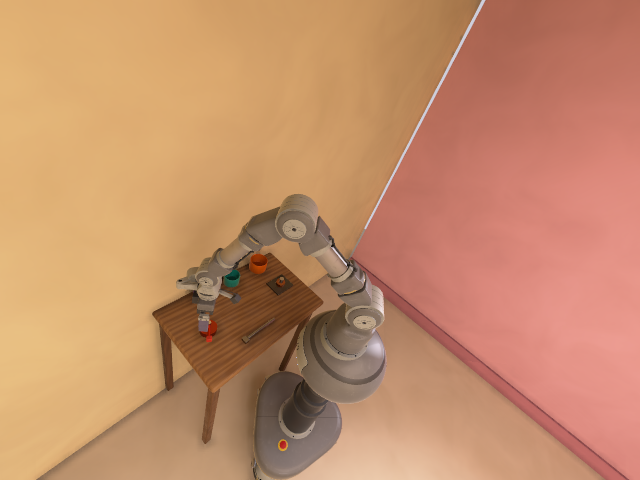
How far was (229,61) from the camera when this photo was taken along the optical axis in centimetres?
76.1

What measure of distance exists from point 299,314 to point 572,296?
5.638 ft

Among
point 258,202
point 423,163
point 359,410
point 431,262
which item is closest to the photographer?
point 258,202

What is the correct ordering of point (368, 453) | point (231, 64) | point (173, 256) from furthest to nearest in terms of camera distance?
point (368, 453), point (173, 256), point (231, 64)

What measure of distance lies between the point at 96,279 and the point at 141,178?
0.353 m

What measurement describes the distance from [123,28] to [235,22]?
0.858 feet

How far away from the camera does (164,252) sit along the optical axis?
1004 mm

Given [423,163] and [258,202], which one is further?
[423,163]

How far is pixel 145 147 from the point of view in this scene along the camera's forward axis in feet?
2.408

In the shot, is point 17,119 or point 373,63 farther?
point 373,63

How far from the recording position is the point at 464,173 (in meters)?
1.927

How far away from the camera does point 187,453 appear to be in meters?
1.468

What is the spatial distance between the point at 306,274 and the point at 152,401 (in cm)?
123.8

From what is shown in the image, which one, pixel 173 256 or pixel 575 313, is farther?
pixel 575 313

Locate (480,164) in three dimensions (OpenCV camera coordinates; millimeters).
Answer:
(1030, -484, 1850)

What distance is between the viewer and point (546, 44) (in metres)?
1.477

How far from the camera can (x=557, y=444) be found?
6.952 feet

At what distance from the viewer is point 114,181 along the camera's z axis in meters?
0.728

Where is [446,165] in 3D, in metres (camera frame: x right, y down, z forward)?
(0.869, -0.512, 1.980)

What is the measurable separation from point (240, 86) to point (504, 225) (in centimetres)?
181.6

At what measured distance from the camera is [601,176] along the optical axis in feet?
4.986

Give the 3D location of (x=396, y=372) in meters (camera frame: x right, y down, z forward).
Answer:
(0.574, 0.994, 2.163)

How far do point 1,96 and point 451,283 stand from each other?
8.003 feet
